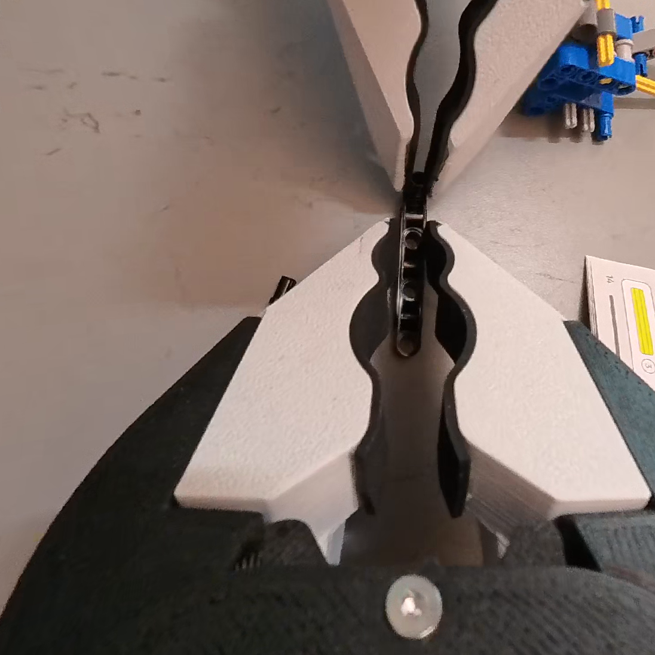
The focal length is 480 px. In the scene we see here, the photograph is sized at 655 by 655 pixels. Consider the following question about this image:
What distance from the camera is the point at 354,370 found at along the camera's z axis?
0.277 feet

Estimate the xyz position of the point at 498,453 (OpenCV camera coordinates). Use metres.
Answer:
(0.025, 0.018, 0.068)

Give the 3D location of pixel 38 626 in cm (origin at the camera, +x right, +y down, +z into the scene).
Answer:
(-2.9, 3.1, 6.2)

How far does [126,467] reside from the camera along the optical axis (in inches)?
2.99

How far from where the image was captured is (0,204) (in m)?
0.157

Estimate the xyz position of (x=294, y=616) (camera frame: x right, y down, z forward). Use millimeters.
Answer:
(-2, 29, 54)

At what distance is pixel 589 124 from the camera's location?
146 millimetres

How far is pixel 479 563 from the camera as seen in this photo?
13.6 cm

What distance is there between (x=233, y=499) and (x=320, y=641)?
0.023 m

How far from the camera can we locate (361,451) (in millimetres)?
73

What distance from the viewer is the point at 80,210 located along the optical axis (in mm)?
156

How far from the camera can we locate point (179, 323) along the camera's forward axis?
15.0cm

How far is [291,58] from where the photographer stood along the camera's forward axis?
162 millimetres
